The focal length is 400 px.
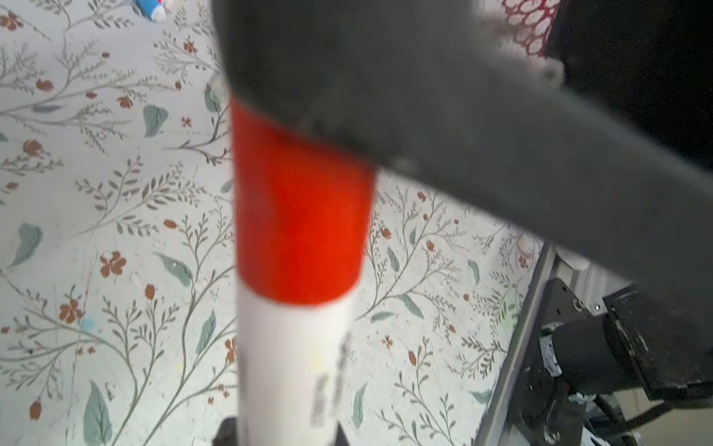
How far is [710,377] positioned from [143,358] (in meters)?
0.388

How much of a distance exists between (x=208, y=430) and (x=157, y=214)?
0.455 feet

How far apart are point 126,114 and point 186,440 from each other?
0.735ft

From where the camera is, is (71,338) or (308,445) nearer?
(308,445)

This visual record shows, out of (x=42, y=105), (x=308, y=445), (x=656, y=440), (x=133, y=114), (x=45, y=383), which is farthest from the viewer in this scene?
(x=656, y=440)

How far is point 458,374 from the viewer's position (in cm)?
37.2

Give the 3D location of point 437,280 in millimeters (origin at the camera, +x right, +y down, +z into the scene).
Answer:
(74, 52, 410)

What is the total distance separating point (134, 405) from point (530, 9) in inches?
25.30

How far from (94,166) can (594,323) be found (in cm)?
44.4

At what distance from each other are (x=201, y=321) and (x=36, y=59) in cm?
22.2

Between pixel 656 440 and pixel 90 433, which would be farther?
pixel 656 440

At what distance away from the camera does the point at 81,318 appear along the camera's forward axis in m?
0.212

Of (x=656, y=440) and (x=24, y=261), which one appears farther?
(x=656, y=440)

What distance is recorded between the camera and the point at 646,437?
488 millimetres

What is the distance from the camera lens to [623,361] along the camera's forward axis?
0.384 metres

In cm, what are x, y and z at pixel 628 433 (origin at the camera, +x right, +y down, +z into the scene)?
(26.8, 19.9, 46.7)

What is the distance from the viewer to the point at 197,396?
0.767 feet

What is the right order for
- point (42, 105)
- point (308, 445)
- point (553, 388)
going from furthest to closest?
point (553, 388) → point (42, 105) → point (308, 445)

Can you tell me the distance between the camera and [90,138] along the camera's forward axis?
0.258 metres

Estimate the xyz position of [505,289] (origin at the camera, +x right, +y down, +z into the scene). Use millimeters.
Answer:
(154, 66, 467)

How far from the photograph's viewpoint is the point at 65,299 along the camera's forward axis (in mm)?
210

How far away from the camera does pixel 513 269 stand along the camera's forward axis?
1.624ft

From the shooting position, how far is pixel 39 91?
249 mm
